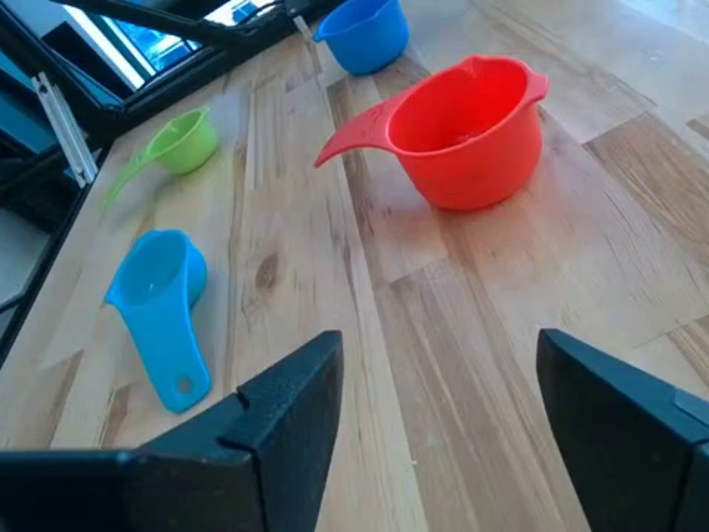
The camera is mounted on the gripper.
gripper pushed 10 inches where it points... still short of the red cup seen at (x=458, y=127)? Nope
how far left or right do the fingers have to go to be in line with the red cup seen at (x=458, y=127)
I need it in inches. right 0.9
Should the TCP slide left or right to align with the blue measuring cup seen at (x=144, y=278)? left
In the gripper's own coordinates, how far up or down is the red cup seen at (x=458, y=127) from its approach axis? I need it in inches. up 1.3
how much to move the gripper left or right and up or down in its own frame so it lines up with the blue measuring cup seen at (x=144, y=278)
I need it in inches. left 7.3; down 2.6
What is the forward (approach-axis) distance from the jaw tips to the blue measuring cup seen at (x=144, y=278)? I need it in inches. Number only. 8.1
